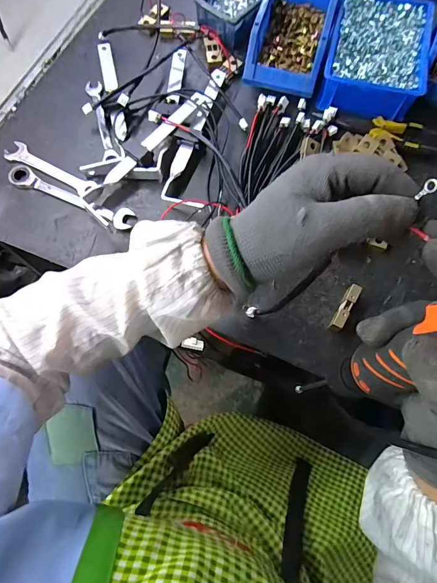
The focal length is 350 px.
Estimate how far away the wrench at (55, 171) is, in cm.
53.5
